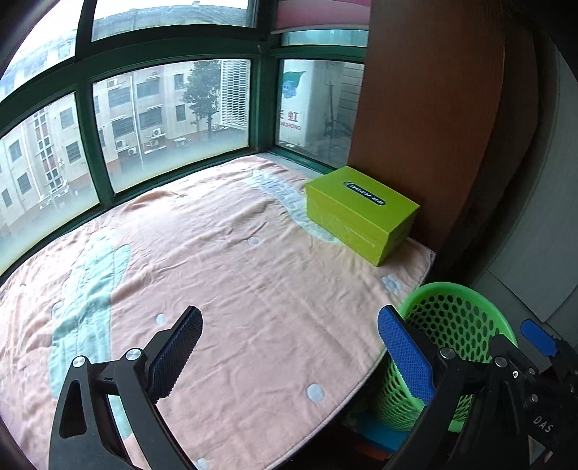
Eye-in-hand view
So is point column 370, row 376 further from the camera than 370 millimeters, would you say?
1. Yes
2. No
2. No
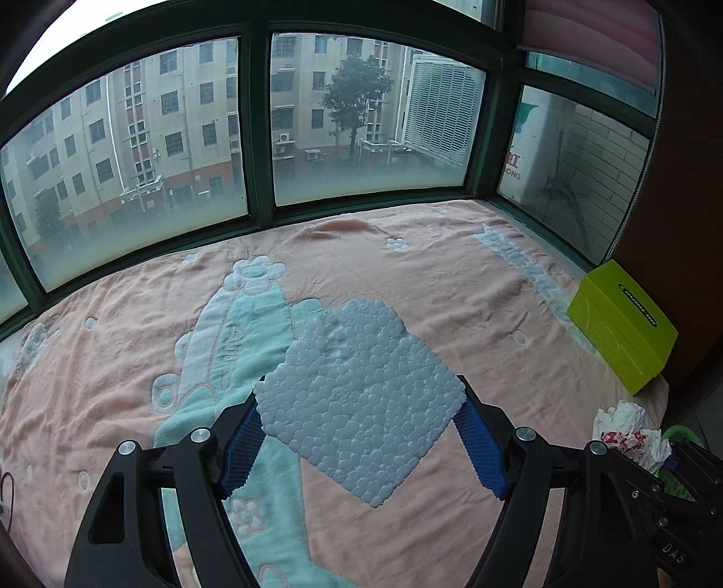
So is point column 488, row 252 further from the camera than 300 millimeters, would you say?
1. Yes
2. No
1. Yes
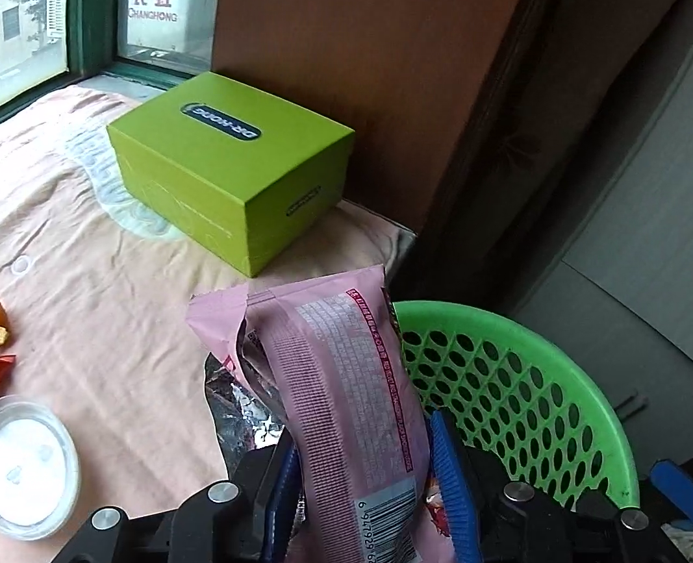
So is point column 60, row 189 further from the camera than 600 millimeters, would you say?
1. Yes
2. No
2. No
